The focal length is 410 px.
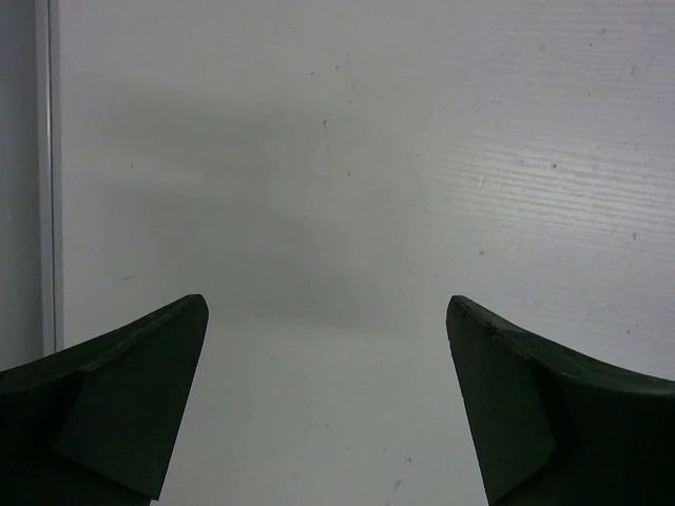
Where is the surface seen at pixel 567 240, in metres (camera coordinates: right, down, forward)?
(0.136, -0.007, 0.241)

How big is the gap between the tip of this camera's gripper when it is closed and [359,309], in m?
0.123

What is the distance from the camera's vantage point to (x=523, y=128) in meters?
0.234

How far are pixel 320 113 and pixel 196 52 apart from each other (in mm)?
87

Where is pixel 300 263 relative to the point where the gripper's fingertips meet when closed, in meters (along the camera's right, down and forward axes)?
(-0.020, -0.010, 0.121)

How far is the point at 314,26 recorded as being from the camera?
0.793ft

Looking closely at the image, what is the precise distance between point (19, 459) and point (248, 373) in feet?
0.764

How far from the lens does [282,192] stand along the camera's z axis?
26.4cm

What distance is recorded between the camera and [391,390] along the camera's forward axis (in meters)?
0.276

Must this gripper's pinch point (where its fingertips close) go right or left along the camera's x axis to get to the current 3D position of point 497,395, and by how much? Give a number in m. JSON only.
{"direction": "right", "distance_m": 0.045}

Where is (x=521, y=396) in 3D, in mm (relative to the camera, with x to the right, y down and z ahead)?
(40, 31, 88)

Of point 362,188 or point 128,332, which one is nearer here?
point 128,332

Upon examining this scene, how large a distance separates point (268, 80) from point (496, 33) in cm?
13.5

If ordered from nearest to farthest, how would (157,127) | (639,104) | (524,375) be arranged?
(524,375)
(639,104)
(157,127)

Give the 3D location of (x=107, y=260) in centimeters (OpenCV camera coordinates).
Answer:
(-16.7, 0.6, 29.4)

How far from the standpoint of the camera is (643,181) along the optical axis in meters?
0.229

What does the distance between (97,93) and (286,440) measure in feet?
0.893

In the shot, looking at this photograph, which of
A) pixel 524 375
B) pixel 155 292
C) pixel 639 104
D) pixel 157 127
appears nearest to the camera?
pixel 524 375

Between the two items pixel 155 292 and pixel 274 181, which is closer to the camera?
pixel 274 181

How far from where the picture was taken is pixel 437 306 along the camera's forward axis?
261 millimetres

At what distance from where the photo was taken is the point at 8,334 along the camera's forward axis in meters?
0.339

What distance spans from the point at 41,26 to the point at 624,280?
1.336ft

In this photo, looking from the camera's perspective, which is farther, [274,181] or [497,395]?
[274,181]

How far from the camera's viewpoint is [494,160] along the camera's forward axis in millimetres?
240

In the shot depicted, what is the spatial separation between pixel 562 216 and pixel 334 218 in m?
0.136

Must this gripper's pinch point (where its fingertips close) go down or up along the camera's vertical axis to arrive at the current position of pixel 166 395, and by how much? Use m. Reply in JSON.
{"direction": "down", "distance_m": 0.025}

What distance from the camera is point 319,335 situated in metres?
0.277
